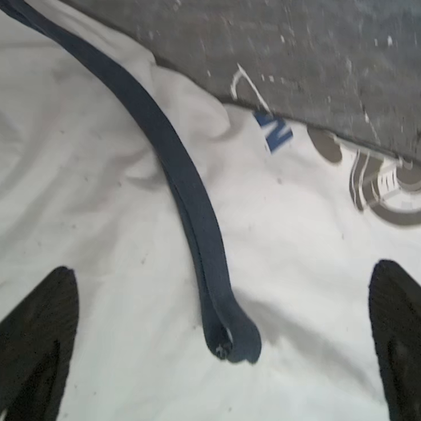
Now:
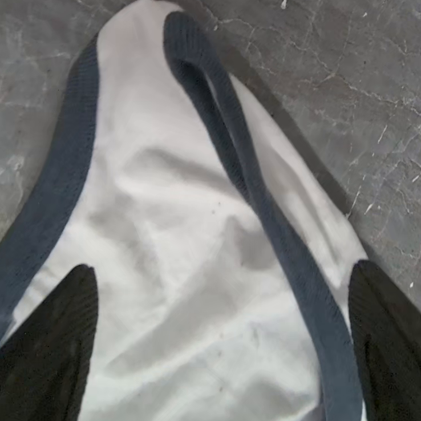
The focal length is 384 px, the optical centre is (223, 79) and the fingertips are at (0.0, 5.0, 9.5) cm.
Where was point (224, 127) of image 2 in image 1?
[11, 6]
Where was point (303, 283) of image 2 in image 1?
[117, 84]
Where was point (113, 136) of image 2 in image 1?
out of view
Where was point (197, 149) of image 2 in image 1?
[2, 32]
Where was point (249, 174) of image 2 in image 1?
[39, 23]
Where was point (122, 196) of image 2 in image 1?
out of view
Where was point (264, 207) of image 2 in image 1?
[61, 36]
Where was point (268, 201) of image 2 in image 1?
[63, 32]
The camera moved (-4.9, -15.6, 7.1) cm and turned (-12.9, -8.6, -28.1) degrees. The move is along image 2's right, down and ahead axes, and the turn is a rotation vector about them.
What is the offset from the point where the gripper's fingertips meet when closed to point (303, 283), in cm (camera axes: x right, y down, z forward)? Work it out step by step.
Match in image 1: (117, 84)
Lens distortion: small
With the camera's turn undone = (117, 84) rotated by (12.9, 8.6, 28.1) degrees = (204, -37)
Shift in y = -37 − 283 = -320 px
Pixels from centre = -37 − 79 = -116 px
Depth = (focal length × move down − pixels from centre × move ahead) ÷ shift = (384 × (-15.6) − (-116) × 7.1) ÷ (-320) = (-5990.4 − (-823.6)) ÷ (-320) = -5166.8 ÷ (-320) = 16.1 cm
Right of the camera ≈ 3.4 cm
Down from the camera ≈ 8.1 cm
From the fingertips = (right, down, depth) − fingertips = (3.4, 8.1, 16.1) − (0.0, 5.0, 9.5) = (3.4, 3.1, 6.6) cm
Would the fingertips close on that exact spot? no
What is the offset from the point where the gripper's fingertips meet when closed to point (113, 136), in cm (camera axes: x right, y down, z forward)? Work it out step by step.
Match in image 1: out of view, so can't triangulate
Depth ≈ 15.3 cm
Right of the camera ≈ -4.4 cm
Down from the camera ≈ 2.1 cm
From the fingertips = (right, down, depth) − fingertips = (-4.4, 2.1, 15.3) − (0.0, 5.0, 9.5) = (-4.4, -2.9, 5.8) cm
Would the fingertips close on that exact spot? no
